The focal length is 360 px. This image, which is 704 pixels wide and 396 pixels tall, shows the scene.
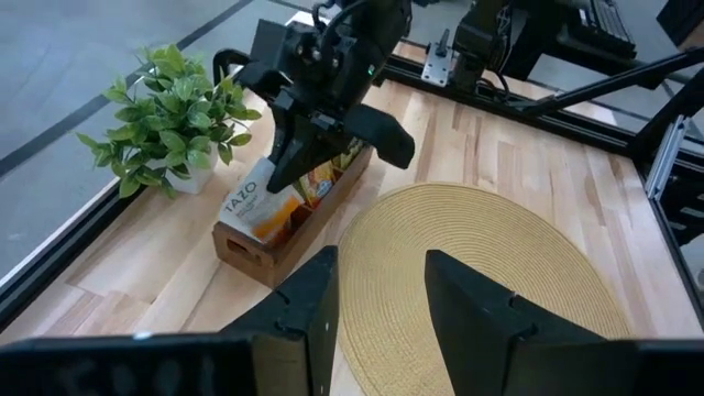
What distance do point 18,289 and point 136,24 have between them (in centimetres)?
266.2

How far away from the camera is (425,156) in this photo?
0.575 meters

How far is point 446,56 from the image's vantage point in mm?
769

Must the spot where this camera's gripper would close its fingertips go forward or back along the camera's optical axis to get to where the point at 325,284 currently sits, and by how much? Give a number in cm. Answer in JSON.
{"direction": "back", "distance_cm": 3.1}

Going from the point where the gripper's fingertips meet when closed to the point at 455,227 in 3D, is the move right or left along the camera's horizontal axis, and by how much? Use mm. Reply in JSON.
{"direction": "right", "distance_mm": 128}

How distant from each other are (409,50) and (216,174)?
21.16 inches

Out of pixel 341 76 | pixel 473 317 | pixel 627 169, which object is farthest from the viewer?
pixel 627 169

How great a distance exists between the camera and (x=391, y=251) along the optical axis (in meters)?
0.444

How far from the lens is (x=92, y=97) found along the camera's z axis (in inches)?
72.79

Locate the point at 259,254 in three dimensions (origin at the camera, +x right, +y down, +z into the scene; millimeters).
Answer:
(-95, 52, 351)

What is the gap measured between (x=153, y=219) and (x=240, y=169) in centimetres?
12.5

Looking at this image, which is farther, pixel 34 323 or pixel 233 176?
pixel 233 176

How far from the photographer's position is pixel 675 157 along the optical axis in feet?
2.041

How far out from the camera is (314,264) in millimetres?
90

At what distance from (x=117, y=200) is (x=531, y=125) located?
70.1cm

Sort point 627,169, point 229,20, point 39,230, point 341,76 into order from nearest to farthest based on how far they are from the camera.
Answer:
1. point 341,76
2. point 627,169
3. point 39,230
4. point 229,20

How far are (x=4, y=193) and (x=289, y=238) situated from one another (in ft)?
5.541

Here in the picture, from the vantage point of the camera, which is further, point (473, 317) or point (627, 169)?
point (627, 169)

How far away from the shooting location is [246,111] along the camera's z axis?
0.399 meters

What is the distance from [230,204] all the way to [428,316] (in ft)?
0.798

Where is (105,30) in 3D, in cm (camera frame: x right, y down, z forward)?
(-160.3, -109.7, 225.7)

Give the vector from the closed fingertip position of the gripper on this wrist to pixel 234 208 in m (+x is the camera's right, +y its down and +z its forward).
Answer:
(-0.125, -0.012, 0.230)

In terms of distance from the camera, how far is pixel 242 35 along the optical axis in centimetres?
249.1

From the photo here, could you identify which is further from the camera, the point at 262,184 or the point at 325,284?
the point at 262,184

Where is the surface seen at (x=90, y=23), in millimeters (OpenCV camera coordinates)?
(-1705, -1146, 2271)

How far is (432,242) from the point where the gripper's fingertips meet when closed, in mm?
368

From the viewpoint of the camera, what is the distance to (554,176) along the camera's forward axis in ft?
1.992
